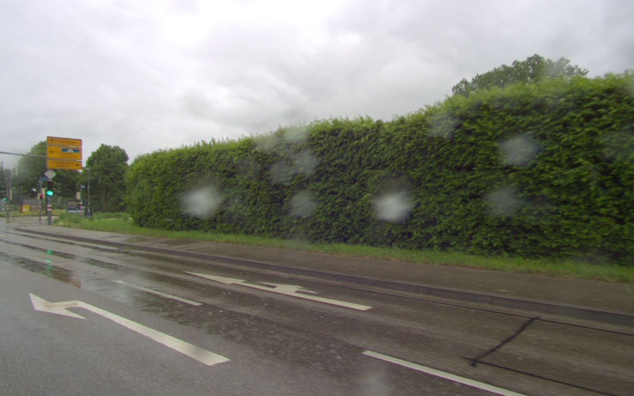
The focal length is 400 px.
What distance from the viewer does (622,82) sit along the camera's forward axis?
822 centimetres

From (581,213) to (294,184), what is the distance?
822cm

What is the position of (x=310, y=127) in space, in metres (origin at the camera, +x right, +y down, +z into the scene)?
(-0.21, -2.26, 13.19)

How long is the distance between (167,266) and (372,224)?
11275 millimetres

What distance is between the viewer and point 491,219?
31.9 ft

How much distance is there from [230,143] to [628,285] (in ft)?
42.7

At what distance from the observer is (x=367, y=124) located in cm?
1191

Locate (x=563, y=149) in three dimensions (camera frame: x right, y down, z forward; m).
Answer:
(5.25, -1.01, 8.81)

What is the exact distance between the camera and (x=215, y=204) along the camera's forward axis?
637 inches

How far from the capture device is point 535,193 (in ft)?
30.1

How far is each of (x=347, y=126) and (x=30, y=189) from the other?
220ft

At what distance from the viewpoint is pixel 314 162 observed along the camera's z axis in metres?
12.9

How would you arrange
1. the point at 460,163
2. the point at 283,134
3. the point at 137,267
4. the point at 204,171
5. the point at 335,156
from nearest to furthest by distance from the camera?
the point at 460,163 < the point at 335,156 < the point at 283,134 < the point at 204,171 < the point at 137,267

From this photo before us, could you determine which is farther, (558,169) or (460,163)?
(460,163)

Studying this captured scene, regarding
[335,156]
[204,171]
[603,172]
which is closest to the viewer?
[603,172]

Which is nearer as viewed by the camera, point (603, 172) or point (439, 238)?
point (603, 172)

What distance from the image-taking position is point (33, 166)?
6097cm

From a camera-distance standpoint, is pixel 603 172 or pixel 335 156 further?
pixel 335 156

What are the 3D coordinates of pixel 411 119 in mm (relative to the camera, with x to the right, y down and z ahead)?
(2774, -2262, 11927)

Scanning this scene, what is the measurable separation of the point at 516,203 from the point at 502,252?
1211 mm

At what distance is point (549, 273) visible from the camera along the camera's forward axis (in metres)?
7.83

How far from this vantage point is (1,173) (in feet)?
214

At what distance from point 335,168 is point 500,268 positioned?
18.4 feet
